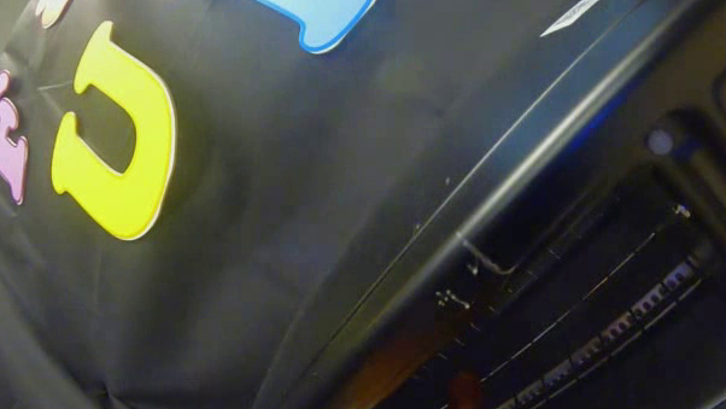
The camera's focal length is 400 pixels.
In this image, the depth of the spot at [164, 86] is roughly 18in.
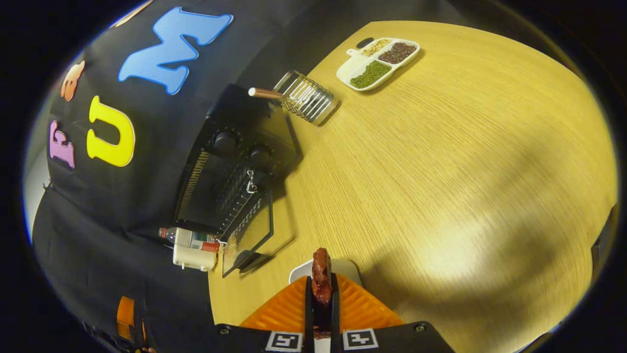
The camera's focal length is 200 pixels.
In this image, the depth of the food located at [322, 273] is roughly 4in.
